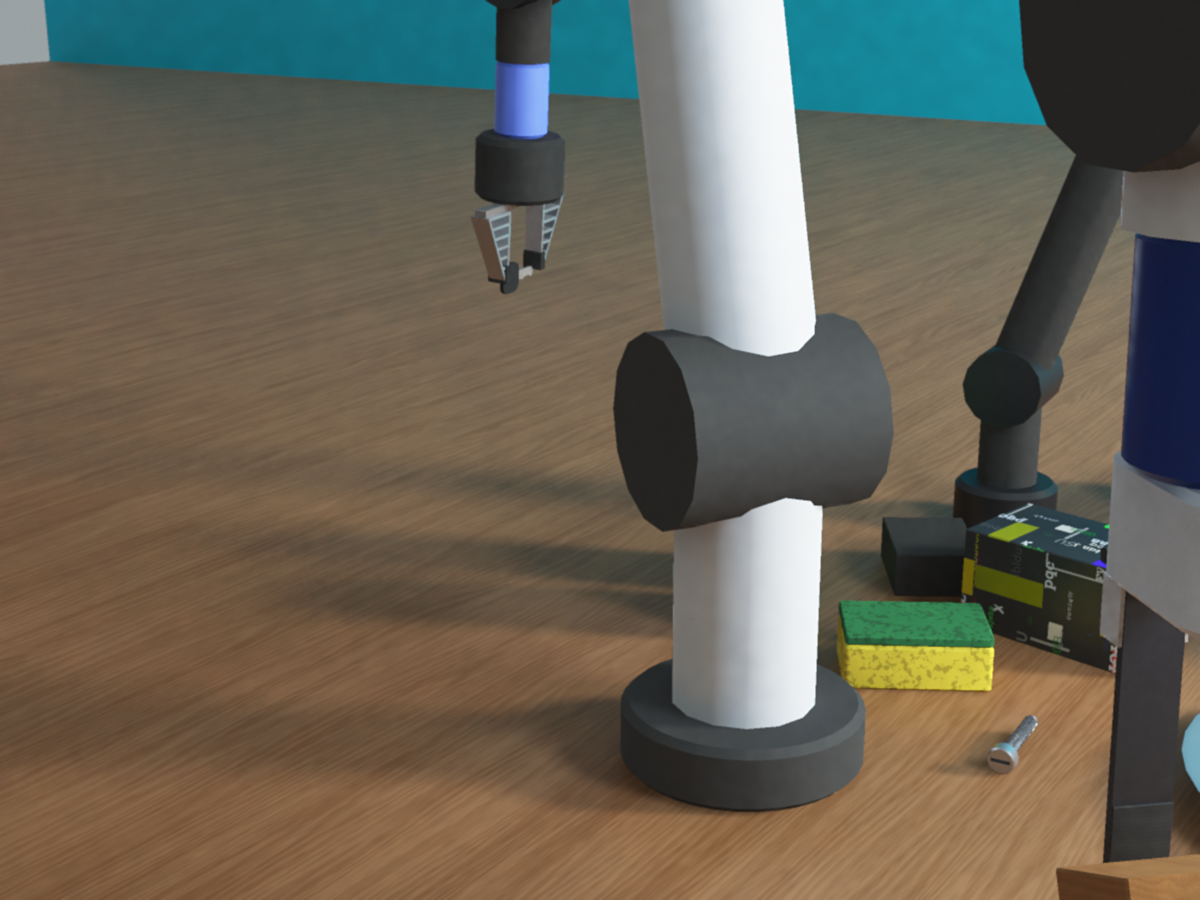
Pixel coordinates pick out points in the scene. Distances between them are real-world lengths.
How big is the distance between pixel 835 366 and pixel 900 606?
0.814 ft

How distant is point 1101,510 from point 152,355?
982 millimetres

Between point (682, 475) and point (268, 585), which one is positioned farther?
point (268, 585)

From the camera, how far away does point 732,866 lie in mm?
812

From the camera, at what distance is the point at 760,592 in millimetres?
853

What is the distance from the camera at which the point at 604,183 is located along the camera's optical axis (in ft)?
9.688

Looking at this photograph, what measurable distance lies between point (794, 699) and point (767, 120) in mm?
293

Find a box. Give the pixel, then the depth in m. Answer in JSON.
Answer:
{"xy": [924, 555], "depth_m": 1.129}

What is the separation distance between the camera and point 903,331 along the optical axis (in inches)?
73.93

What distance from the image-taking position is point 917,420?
1541 mm

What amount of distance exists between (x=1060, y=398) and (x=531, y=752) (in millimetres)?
860

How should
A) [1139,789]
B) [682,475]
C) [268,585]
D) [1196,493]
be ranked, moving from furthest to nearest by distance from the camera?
[268,585] > [682,475] > [1139,789] > [1196,493]

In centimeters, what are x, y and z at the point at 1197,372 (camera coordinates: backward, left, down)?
(-52.4, -18.3, -2.4)

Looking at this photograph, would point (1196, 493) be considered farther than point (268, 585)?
No

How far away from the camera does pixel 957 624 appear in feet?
3.298

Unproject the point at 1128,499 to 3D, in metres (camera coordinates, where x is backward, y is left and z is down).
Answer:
(-0.570, -0.176, 0.017)

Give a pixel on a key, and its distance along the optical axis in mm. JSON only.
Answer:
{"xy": [515, 277], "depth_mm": 1424}

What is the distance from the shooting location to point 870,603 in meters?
1.036

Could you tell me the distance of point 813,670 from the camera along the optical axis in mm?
892
